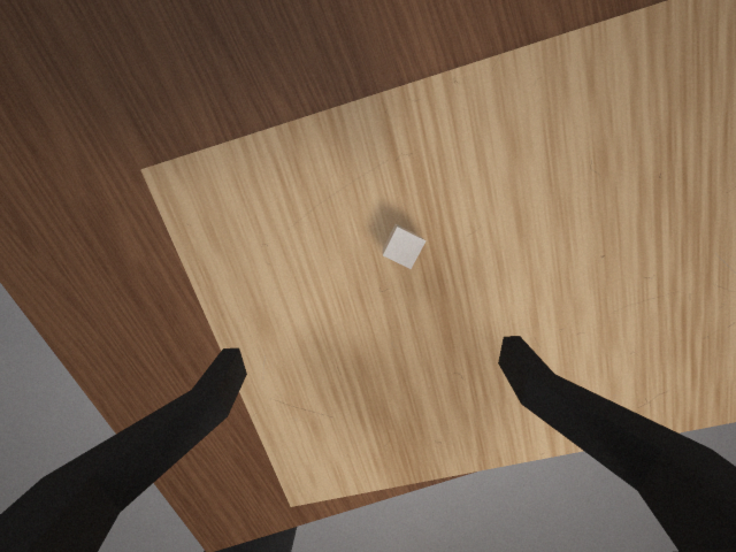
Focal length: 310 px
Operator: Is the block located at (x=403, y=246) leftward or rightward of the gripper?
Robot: right
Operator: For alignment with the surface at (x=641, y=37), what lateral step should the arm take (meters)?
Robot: right 0.136 m
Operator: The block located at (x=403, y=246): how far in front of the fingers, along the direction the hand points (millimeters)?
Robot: approx. 75 mm
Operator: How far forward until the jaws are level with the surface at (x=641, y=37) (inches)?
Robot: approx. 4.3 in
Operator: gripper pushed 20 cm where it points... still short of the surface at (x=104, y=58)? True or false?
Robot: false
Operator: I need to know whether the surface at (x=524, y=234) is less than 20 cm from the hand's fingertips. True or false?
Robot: true
